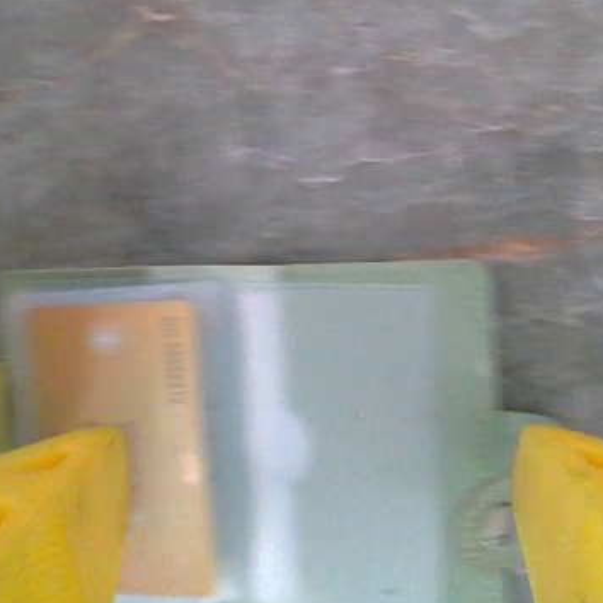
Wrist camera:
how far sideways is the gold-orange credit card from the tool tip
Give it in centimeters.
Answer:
6.0 centimeters left
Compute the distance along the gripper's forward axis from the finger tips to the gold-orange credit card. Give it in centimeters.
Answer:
8.6 centimeters
